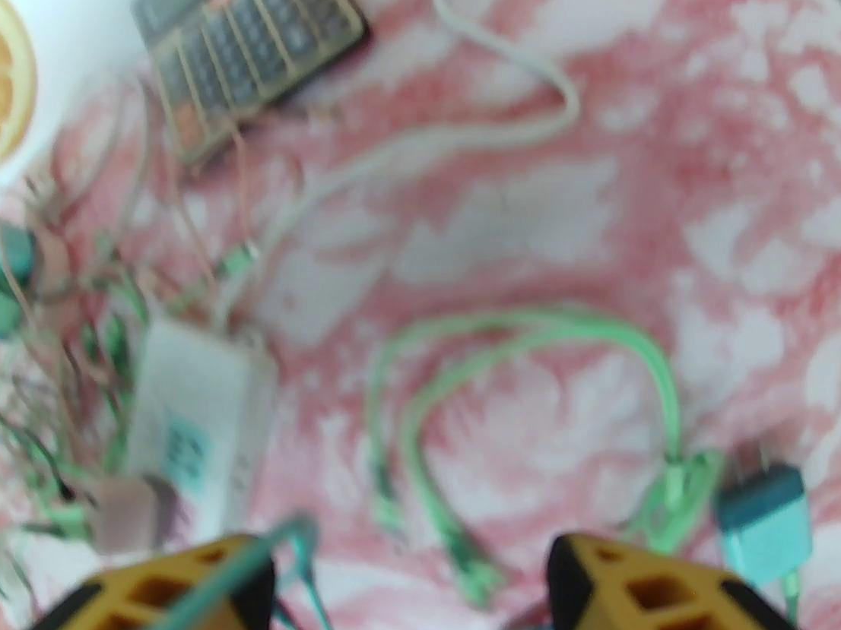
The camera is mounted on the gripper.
Query: From the camera's view, which way should the calculator at (251, 33) not be slid if it is meant to get closer to the teal adapter at (764, 516) sideways: left or right?
Result: Left
Query: To give the teal adapter at (764, 516) more sideways clearance from the calculator at (251, 33), which way should the teal adapter at (764, 516) be slid in the image, right or left?
Result: Right
Query: A laser rangefinder at the camera fires one pulse that strikes both the calculator at (251, 33) and the teal adapter at (764, 516). Does the reflection off the calculator at (251, 33) come back later?
Result: Yes
Query: Which of the teal adapter at (764, 516) or the calculator at (251, 33) has the larger y coordinate if y increases downward in the image?
Result: The teal adapter
Query: Were the two exactly the same model, which would appear tinier in this gripper's view, the teal adapter at (764, 516) or the calculator at (251, 33)?
Result: The calculator
